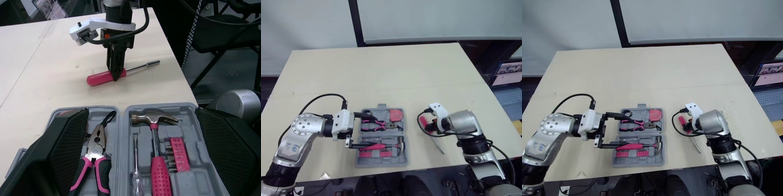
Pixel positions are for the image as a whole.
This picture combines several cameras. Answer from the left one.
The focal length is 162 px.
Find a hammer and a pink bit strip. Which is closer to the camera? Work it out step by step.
Hammer: at (153, 123), depth ≈ 24.7 cm
Pink bit strip: at (179, 153), depth ≈ 21.1 cm
Depths: 21.1 < 24.7
Closer to the camera: pink bit strip
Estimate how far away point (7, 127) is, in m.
0.292
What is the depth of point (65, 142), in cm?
6.6
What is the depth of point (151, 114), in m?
0.256
